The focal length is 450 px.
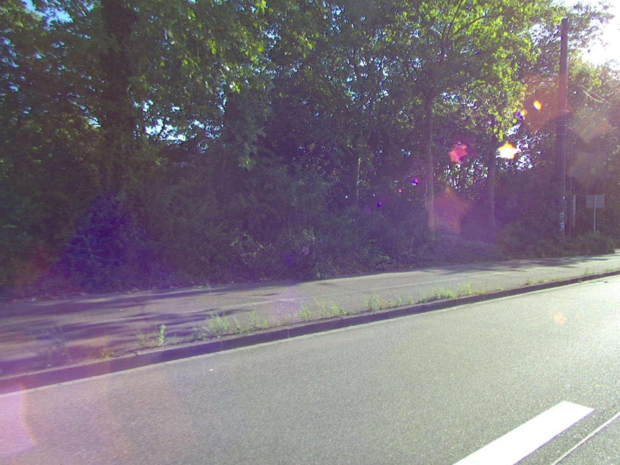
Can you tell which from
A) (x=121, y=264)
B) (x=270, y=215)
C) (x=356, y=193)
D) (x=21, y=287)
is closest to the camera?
(x=21, y=287)

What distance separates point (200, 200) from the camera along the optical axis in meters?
11.3

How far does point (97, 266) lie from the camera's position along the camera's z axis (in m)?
8.69

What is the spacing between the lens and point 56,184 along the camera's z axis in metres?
9.50

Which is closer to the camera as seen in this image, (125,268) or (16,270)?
(16,270)

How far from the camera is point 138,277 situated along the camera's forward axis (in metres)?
9.18

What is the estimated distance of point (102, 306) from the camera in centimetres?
721

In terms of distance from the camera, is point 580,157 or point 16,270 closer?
point 16,270

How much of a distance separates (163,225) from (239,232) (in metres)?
1.63

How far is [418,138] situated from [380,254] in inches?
401

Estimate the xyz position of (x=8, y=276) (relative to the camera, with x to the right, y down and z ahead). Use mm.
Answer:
(-4973, 692, 7771)

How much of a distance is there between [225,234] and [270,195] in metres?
1.53

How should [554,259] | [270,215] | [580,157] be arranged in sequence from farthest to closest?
[580,157], [554,259], [270,215]

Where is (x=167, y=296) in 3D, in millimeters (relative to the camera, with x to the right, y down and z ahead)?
(-2473, 1076, 8067)

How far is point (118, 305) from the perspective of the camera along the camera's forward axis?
7.35m

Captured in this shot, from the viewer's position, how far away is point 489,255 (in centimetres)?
1641

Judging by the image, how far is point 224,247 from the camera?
9.98 meters

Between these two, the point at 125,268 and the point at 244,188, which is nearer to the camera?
the point at 125,268

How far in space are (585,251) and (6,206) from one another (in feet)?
76.2

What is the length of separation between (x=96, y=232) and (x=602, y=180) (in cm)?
4000

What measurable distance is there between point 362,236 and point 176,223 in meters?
5.57

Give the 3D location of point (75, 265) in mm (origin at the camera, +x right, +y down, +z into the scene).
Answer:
(-4167, 568, 8285)

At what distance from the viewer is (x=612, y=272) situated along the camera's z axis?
13824mm
